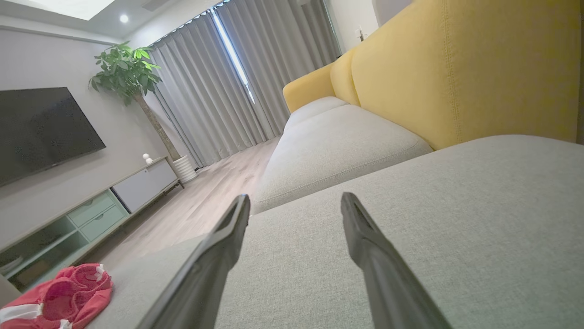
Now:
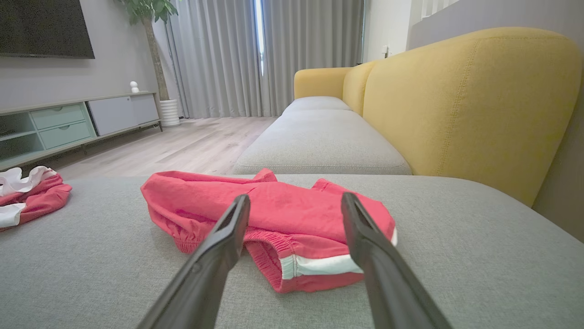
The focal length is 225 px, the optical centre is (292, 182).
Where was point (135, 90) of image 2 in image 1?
[149, 161]
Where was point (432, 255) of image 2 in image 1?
[482, 247]
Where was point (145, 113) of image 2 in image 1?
[163, 178]
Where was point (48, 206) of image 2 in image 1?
[95, 309]
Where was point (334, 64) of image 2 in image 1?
[315, 65]
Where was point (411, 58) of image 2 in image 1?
[386, 32]
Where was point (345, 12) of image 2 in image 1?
[308, 14]
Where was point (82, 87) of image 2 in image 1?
[104, 176]
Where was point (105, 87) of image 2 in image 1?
[123, 168]
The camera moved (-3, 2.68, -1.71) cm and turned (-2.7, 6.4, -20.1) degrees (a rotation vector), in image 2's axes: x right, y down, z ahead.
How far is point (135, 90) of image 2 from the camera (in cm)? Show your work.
In image 1: (149, 161)
Lens distortion: small
Without the rotation = (149, 161) rotated by (2.7, -6.4, 20.1) degrees = (129, 91)
Disparity in x = 129 − 135 = -6 px, too small to triangulate
Depth by eye ≈ 266.6 cm
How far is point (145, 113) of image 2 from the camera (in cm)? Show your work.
In image 1: (163, 178)
Lens distortion: small
Without the rotation = (163, 178) rotated by (2.7, -6.4, 20.1) degrees = (139, 115)
Disparity in x = 139 − 145 = -6 px, too small to triangulate
Depth by eye ≈ 259.1 cm
